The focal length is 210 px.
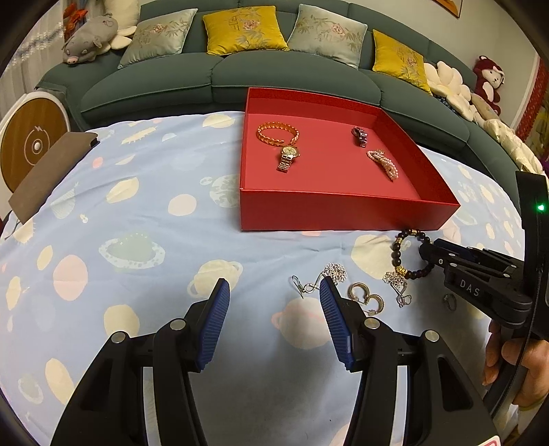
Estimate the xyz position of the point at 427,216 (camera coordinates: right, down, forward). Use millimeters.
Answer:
(164, -15, 187)

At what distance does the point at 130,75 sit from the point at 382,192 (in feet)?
3.508

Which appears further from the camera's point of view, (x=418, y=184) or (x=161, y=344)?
(x=418, y=184)

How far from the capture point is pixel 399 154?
28.1 cm

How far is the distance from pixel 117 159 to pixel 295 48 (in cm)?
112.9

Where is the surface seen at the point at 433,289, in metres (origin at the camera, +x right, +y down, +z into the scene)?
(0.163, 0.061, 0.169)

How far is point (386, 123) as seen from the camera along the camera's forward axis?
302 millimetres

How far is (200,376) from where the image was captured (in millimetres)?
114

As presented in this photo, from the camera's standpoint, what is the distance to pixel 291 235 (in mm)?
186

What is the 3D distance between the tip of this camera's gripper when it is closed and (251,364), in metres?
0.059

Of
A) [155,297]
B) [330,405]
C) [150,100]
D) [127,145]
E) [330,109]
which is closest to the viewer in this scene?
[330,405]

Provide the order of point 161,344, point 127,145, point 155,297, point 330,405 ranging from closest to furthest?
point 161,344 → point 330,405 → point 155,297 → point 127,145

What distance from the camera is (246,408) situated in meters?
0.105

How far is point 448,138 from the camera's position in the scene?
30.76 inches

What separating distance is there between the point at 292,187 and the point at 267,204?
75 millimetres

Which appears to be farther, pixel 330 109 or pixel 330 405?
pixel 330 109

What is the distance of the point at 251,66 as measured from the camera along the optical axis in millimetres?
645

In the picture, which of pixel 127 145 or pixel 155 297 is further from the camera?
pixel 127 145

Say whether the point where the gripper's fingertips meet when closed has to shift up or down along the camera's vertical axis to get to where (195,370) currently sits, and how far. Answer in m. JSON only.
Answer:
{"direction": "down", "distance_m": 0.017}

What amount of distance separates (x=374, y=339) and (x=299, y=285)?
9.8cm

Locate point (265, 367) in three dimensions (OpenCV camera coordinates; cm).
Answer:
(-0.7, 9.4, 12.4)

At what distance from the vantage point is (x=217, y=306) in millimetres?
97

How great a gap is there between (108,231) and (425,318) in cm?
32.1

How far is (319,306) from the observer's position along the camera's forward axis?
0.508 feet

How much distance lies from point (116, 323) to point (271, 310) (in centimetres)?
12.7

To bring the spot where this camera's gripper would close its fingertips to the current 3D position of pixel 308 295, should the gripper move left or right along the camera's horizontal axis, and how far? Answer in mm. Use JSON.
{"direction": "right", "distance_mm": 26}

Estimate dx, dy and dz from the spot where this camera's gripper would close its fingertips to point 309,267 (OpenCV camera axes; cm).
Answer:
(2.8, -0.5, 4.2)
